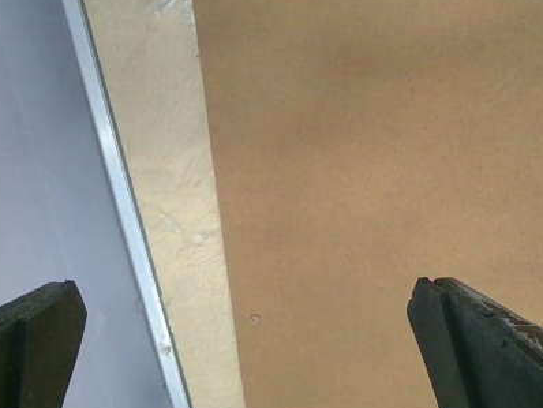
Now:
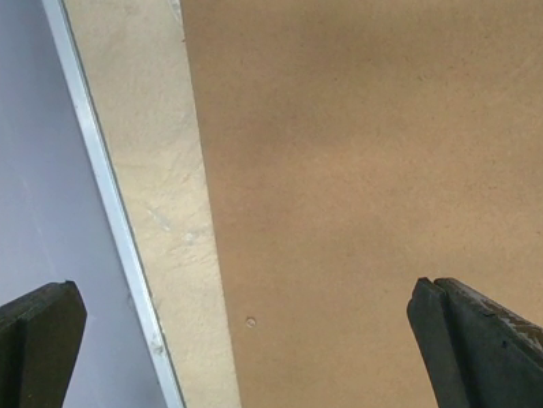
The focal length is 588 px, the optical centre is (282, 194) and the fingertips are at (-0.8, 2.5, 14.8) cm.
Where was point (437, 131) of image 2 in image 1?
[428, 139]
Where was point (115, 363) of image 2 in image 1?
[123, 362]
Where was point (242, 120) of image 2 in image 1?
[250, 129]
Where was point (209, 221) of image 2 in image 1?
[217, 224]
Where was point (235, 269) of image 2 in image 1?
[241, 269]
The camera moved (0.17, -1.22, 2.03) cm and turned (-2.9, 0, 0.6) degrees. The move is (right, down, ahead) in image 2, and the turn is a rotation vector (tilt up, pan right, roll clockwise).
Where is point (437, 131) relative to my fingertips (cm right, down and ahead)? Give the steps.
In image 1: (428, 139)
Lens distortion: small
Corrected for the turn = (428, 139) rotated by (2.9, 0, -0.6) degrees = (428, 107)
Parallax in y = 107 - 131 = -24 px
Pixels from centre = 107 - 194 = -87 px
Depth = (focal length · move down - pixels from centre · move ahead) / parallax = (588 · (-1.22) - (-87) · 2.03) / (-24) = (-717.36 - (-176.61)) / (-24) = -540.75 / (-24) = 22.5 cm
Right of the camera = (x - centre x) · depth / focal length = (437 - 282) · 22.5 / 588 = 5.9 cm
Down from the camera = (y - centre y) · depth / focal length = (131 - 194) · 22.5 / 588 = -2.4 cm
Offset = (right, down, depth) - fingertips = (5.9, -2.4, 22.5) - (-0.8, 2.5, 14.8) = (6.7, -4.9, 7.7) cm
If I closed now, would that point be between the fingertips? no
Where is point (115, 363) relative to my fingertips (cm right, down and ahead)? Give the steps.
In image 1: (123, 362)
Lens distortion: small
Corrected for the turn = (123, 362) rotated by (2.9, 0, -0.6) degrees = (127, 332)
Parallax in y = 332 - 363 = -31 px
Pixels from centre = 332 - 194 = 138 px
Depth = (focal length · move down - pixels from centre · move ahead) / parallax = (588 · (-1.22) - 138 · 2.03) / (-31) = (-717.36 - 280.14) / (-31) = -997.5 / (-31) = 32.2 cm
Right of the camera = (x - centre x) · depth / focal length = (115 - 282) · 32.2 / 588 = -9.1 cm
Down from the camera = (y - centre y) · depth / focal length = (363 - 194) · 32.2 / 588 = 9.3 cm
Offset = (right, down, depth) - fingertips = (-9.1, 9.3, 32.2) - (-0.8, 2.5, 14.8) = (-8.3, 6.8, 17.4) cm
If I closed now, would that point be between the fingertips? no
